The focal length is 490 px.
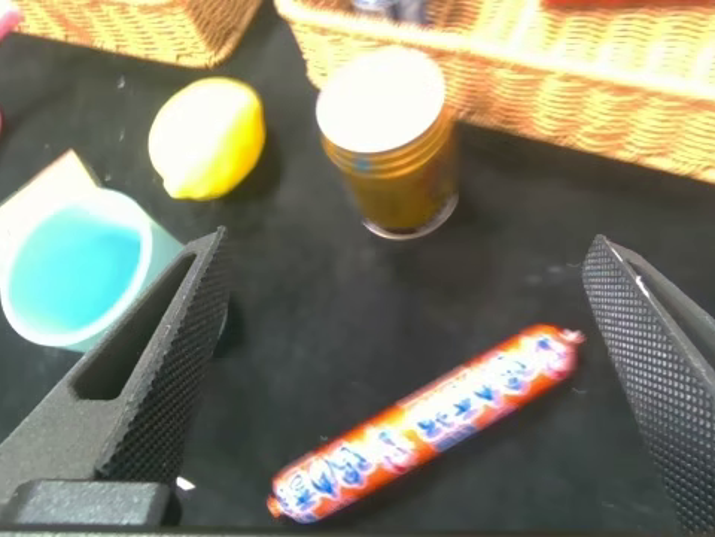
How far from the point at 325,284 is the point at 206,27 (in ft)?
0.737

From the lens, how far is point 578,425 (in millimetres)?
239

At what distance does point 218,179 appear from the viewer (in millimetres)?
313

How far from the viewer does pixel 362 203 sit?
0.269 metres

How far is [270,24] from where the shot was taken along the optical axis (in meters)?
0.392

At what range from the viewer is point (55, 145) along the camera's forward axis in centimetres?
40.0

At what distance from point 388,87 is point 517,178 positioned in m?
0.111

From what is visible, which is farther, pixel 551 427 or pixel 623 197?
pixel 623 197

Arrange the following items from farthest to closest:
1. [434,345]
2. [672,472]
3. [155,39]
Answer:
[155,39] > [434,345] > [672,472]

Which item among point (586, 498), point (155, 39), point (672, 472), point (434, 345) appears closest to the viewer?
point (672, 472)

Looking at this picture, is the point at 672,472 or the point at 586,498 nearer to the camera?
the point at 672,472

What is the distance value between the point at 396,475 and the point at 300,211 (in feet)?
0.571

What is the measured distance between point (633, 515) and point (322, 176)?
0.257 metres

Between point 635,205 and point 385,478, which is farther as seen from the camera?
point 635,205

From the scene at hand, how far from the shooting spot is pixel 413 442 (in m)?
0.234

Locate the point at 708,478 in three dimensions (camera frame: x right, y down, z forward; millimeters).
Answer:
(57, 34, 76)

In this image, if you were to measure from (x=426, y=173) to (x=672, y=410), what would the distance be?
0.575 feet

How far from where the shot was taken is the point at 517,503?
9.12 inches

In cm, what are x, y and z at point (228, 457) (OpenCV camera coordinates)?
(-7.3, 10.7, 27.6)

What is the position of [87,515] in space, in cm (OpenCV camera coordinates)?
(-3.6, 3.3, 6.4)

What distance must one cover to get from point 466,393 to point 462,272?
0.255 feet

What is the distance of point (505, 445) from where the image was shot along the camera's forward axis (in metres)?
0.244

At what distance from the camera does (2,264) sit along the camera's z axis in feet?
1.134
